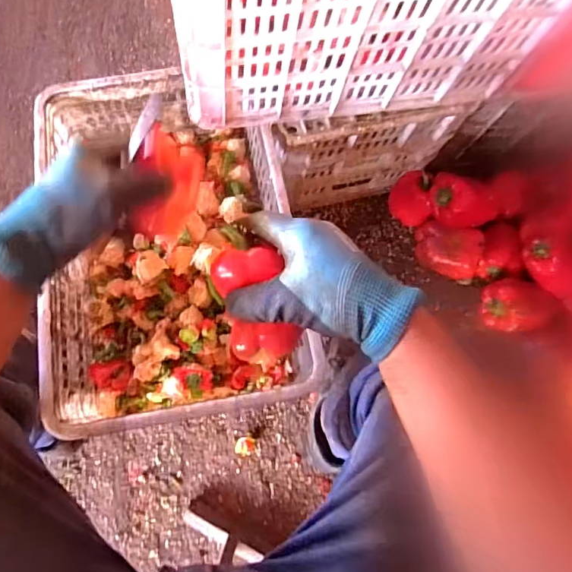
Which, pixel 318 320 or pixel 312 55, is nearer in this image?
pixel 318 320

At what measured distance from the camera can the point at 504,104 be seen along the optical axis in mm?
797

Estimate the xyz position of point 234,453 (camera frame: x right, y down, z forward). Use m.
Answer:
(-0.097, 0.275, 0.838)

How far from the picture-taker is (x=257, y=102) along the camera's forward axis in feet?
2.043

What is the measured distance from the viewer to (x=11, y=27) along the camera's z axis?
0.936 metres

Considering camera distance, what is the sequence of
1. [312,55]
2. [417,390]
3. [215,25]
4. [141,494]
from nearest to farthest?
[417,390]
[215,25]
[312,55]
[141,494]

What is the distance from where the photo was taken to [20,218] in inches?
11.56

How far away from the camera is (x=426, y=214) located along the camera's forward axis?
90.3cm

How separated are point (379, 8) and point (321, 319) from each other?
377mm

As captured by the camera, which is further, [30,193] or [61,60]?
[61,60]

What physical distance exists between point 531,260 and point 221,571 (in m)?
0.720

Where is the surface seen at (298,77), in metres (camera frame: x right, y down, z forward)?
(0.015, -0.282, 0.584)

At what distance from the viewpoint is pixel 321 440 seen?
0.777 m

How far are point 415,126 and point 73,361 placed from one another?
0.641m

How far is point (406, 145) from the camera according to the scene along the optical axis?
802mm

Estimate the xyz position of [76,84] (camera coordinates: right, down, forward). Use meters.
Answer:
(-0.332, -0.320, 0.647)

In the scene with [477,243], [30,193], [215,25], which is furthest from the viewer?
[477,243]

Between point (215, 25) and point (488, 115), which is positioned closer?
point (215, 25)

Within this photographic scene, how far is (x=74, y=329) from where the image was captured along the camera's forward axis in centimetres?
66.2

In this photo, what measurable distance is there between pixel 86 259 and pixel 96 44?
22.92 inches

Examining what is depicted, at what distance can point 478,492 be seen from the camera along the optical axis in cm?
33.1

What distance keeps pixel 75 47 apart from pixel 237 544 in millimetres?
1051

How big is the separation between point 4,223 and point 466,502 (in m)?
0.354
